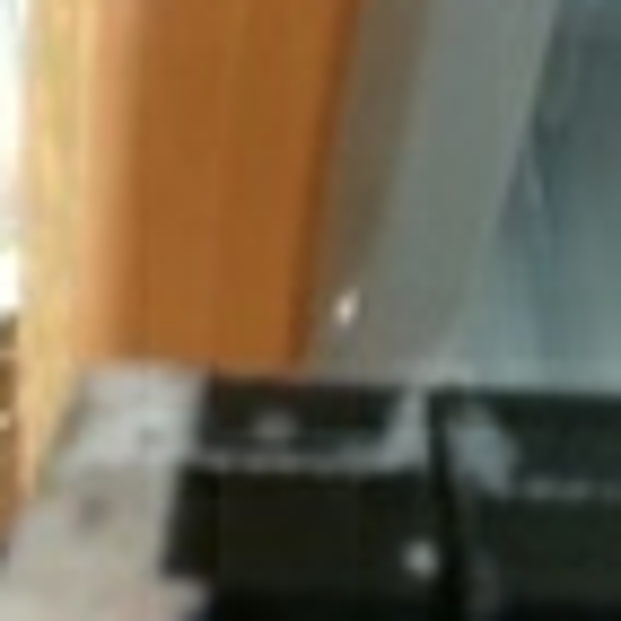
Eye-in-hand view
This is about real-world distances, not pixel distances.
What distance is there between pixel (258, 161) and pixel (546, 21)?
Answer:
1.2 in.
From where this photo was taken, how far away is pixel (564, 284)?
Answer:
5.4 in.
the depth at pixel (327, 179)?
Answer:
2.7 in.
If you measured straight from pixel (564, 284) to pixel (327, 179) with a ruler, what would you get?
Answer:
2.9 in.
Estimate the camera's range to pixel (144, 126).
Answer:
2.6 in.
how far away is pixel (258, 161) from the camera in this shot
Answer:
2.6 in.
